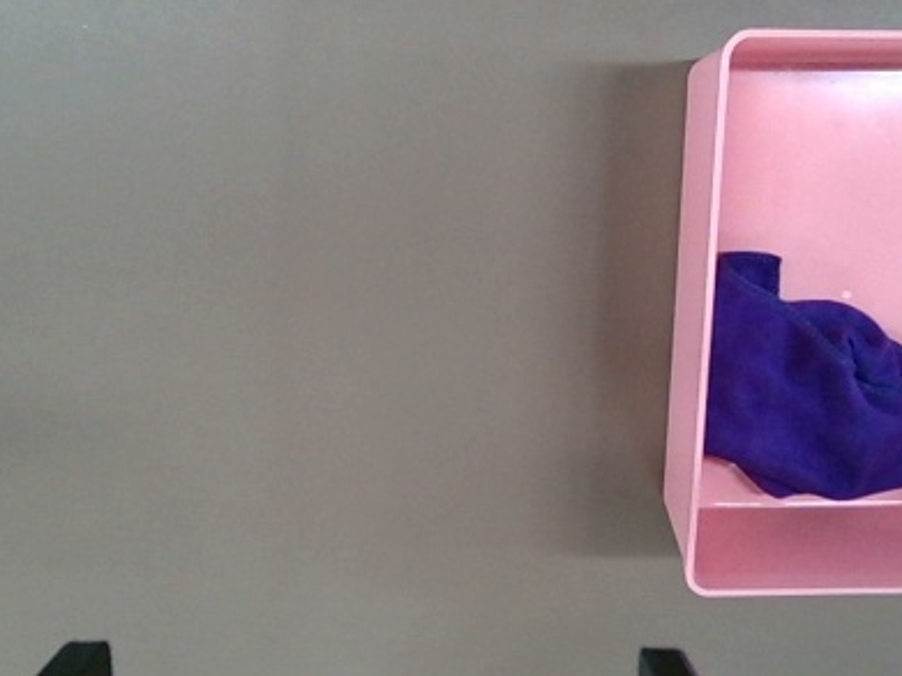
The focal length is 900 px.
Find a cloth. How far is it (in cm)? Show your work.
Pixel: (831, 402)
Opposite edges: (827, 496), (842, 303)
Size in the image = sqrt((842 - 827)**2 + (496 - 303)**2) = 194 px
True size ~ 12.9 cm
Distance = focal length * true size / size in the image = 900 * 12.9 / 194 = 59.8 cm
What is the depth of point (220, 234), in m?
0.578
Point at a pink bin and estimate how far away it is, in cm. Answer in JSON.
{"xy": [857, 573], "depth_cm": 54.5}
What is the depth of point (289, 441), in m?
0.615
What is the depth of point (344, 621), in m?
0.652
